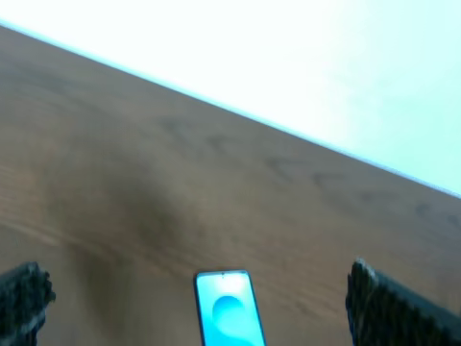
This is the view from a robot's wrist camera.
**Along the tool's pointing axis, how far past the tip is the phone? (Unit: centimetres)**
17.8 cm

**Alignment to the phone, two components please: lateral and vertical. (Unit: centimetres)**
3.3 cm to the right; 23.9 cm down

